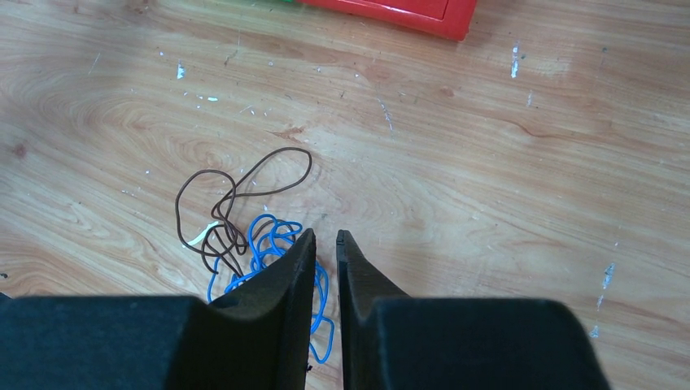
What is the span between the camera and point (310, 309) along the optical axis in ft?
0.386

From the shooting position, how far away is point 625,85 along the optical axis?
0.208 meters

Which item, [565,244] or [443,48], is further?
[443,48]

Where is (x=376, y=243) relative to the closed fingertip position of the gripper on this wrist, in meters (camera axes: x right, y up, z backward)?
(0.028, -0.013, -0.079)

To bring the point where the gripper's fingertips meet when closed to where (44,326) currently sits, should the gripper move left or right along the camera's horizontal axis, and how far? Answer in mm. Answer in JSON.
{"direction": "left", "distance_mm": 21}

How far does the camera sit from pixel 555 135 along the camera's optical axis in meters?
0.213

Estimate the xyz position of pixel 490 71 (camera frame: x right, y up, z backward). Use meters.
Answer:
(0.097, 0.080, -0.228)

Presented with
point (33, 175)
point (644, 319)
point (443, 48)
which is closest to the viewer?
point (644, 319)

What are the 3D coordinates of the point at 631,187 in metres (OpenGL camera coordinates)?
(0.167, 0.003, -0.199)

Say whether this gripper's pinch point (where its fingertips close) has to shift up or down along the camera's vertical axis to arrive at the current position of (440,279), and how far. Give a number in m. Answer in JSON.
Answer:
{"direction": "down", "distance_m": 0.034}

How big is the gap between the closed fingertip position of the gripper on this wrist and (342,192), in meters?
0.092

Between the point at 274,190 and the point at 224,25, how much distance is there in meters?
0.147

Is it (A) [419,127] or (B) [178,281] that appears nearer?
(A) [419,127]

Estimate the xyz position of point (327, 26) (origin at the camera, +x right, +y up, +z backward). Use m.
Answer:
(-0.011, 0.125, -0.261)

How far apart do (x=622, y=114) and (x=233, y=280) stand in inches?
10.64

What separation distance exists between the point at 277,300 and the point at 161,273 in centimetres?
22.6

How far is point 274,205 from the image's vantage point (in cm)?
24.9

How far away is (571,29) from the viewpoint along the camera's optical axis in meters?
0.220

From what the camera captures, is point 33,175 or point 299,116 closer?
point 299,116

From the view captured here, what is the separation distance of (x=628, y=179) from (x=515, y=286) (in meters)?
0.089

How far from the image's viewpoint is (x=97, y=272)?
27.5cm

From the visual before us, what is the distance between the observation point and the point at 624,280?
0.632 feet

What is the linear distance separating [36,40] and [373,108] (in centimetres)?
34.0

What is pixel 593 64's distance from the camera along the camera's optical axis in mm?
214

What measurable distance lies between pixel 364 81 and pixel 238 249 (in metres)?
0.149

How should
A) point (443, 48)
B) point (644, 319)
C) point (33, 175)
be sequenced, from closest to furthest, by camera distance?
1. point (644, 319)
2. point (443, 48)
3. point (33, 175)

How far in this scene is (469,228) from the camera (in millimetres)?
216
